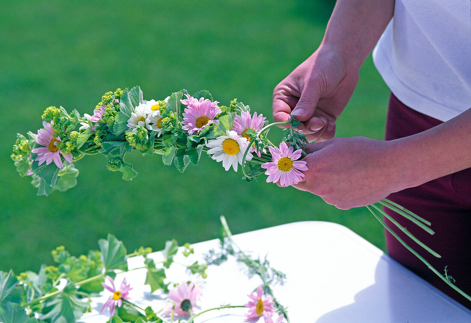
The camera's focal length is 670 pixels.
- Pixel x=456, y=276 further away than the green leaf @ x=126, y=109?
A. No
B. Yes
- B
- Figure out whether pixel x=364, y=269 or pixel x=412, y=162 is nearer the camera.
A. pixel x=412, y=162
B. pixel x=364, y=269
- A
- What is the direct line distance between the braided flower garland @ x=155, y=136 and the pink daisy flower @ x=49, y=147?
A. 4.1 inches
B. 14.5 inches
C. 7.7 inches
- A
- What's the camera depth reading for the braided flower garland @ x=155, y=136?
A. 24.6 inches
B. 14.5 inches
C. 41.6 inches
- A
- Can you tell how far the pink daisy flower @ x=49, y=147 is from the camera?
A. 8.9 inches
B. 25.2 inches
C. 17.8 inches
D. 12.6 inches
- B
